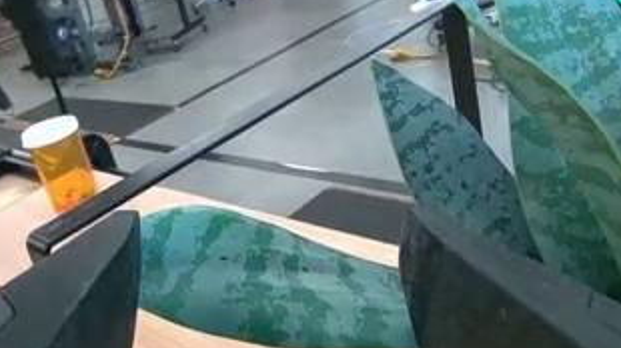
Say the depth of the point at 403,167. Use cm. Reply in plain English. Judging by eye, the point at 403,167 is 17.4 cm from the camera.
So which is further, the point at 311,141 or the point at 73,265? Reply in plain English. Of the pair the point at 311,141 and the point at 73,265, the one farther out is the point at 311,141.
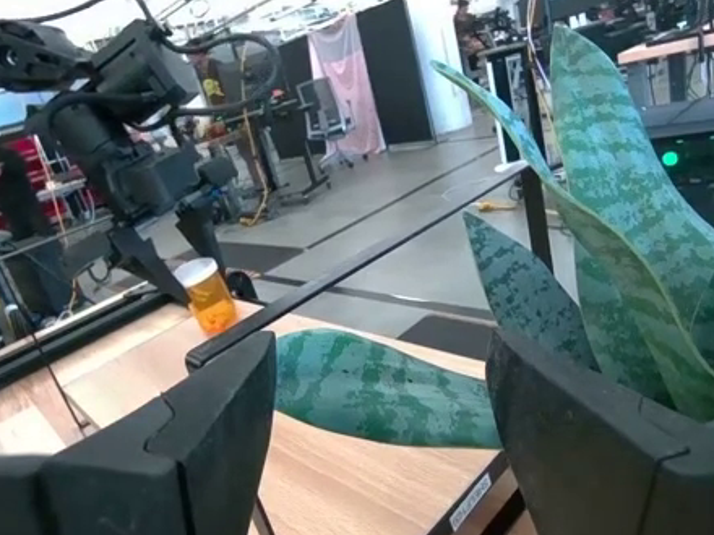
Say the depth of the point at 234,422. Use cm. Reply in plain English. Judging by eye, the point at 234,422 is 7.6 cm from the camera.
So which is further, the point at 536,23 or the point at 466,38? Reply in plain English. Of the pair the point at 536,23 and the point at 466,38, the one farther out is the point at 466,38.
